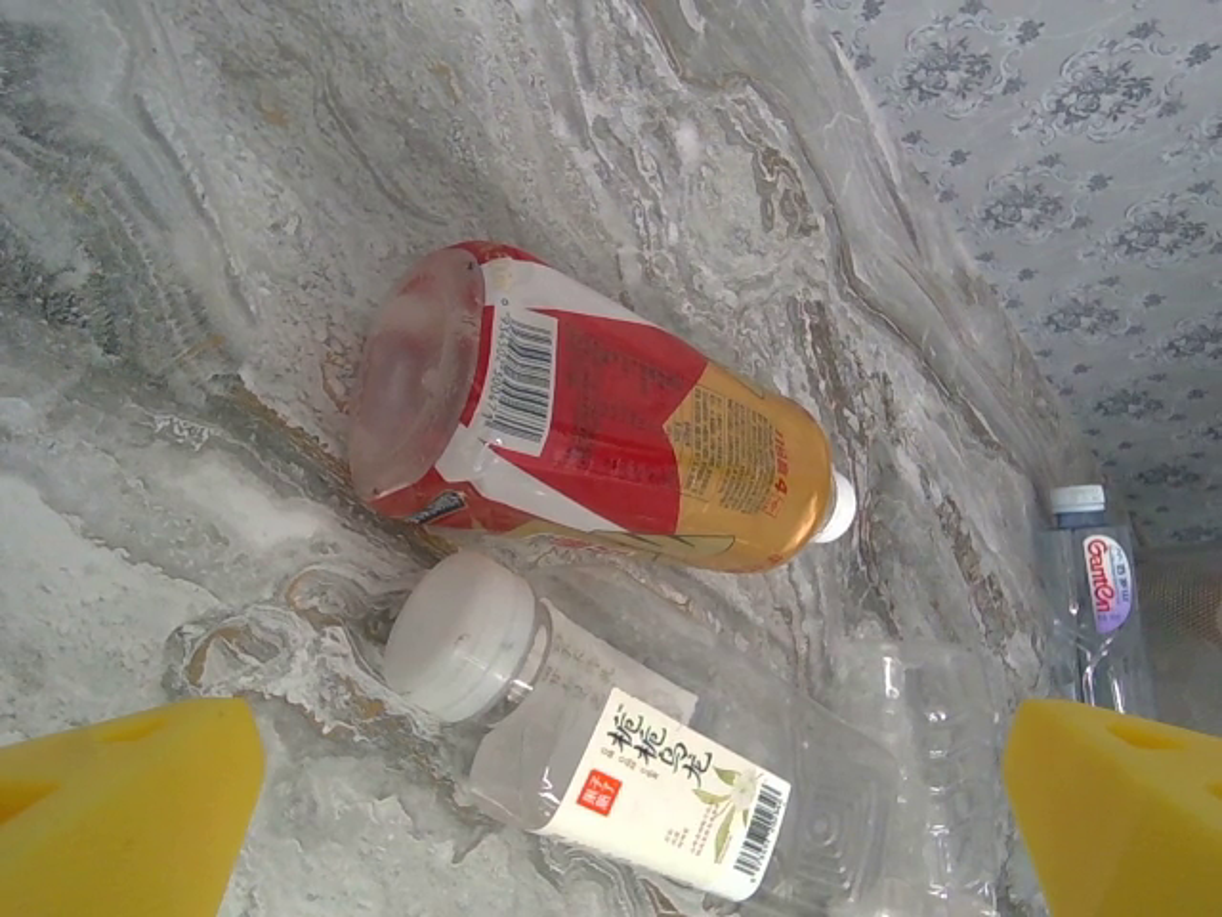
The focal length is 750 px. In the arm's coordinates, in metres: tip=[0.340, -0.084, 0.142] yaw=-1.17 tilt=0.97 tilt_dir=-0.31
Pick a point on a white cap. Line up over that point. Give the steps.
White cap: pixel (464, 629)
Spot straight below the gripper: (274, 686)
Gap right in the image ≈ 0.029 m
Gap up in the image ≈ 0.014 m
Image right, in the arm's axes = (cos(yaw), sin(yaw)) = (cos(-1.17), sin(-1.17)) = (0.390, -0.921)
Image up, in the arm's axes = (-sin(yaw), cos(yaw)) = (0.921, 0.390)
Move = gap right × image right + gap up × image up = 0.029 × (0.390, -0.921) + 0.014 × (0.921, 0.390) = (0.024, -0.021) m
Goal = tip + move = (0.340, -0.084) + (0.024, -0.021) = (0.364, -0.105) m
Distance to move = √(0.024² + (-0.021)²) = 0.032 m
Lined up to begin with (within 0.02 m)? 0.032 ≥ 0.02, so no
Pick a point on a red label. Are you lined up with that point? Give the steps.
Red label: pixel (600, 791)
Spot straight below the gripper: (274, 686)
Gap right in the image ≈ 0.065 m
Gap up in the image ≈ -0.025 m
Image right, in the arm's axes = (cos(yaw), sin(yaw)) = (cos(-1.17), sin(-1.17)) = (0.390, -0.921)
Image up, in the arm's axes = (-sin(yaw), cos(yaw)) = (0.921, 0.390)
Move = gap right × image right + gap up × image up = 0.065 × (0.390, -0.921) + (-0.025) × (0.921, 0.390) = (0.002, -0.070) m
Goal = tip + move = (0.340, -0.084) + (0.002, -0.070) = (0.342, -0.154) m
Distance to move = √(0.002² + (-0.070)²) = 0.070 m
Lined up (within 0.02 m)? 0.070 ≥ 0.02, so no
